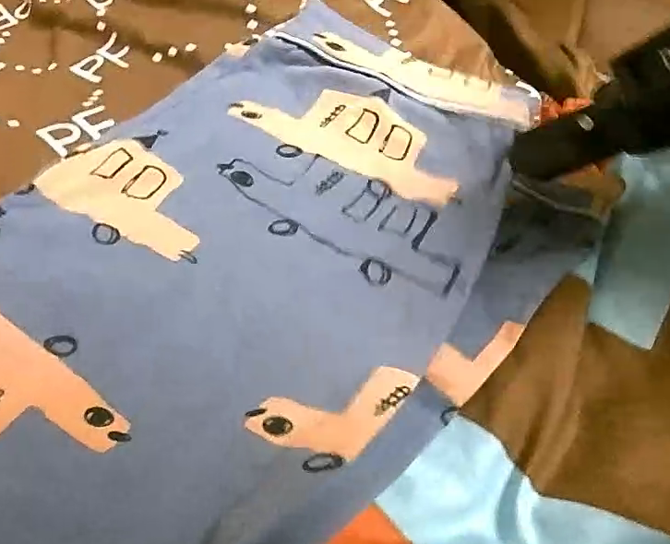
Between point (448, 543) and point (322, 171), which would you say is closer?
point (448, 543)

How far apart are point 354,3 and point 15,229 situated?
22.7cm

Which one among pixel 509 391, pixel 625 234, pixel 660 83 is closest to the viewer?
pixel 660 83

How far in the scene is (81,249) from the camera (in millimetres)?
223

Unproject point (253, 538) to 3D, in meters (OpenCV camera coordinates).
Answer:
(-0.020, 0.069, 0.168)

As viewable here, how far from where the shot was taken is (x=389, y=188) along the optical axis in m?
0.279

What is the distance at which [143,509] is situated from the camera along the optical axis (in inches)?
6.51

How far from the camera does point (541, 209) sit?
28.5 cm

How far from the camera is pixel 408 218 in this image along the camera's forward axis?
0.271m

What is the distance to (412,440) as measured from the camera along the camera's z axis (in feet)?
0.701

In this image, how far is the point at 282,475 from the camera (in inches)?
7.32

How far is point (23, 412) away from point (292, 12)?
0.812ft

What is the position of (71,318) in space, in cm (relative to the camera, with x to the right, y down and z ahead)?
(-8.2, 1.3, 20.3)

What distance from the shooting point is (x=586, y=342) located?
0.245 m

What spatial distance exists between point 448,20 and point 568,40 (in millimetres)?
181

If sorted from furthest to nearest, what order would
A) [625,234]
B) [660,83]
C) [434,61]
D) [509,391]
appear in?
[434,61], [625,234], [509,391], [660,83]

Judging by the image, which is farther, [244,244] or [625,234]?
[625,234]

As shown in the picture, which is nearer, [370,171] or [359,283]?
[359,283]

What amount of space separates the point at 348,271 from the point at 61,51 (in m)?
0.200

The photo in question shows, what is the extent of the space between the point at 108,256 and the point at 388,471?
0.384ft

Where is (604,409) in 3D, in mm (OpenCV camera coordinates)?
(96, 44, 226)

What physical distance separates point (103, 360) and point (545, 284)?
0.534 ft

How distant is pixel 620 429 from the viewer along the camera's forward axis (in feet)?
0.715
